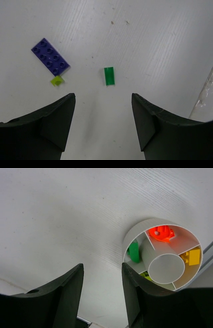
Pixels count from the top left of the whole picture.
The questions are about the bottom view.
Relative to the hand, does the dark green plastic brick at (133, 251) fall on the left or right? For the dark green plastic brick at (133, 251), it's right.
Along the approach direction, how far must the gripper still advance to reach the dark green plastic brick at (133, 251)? 9.6 cm along the approach axis.
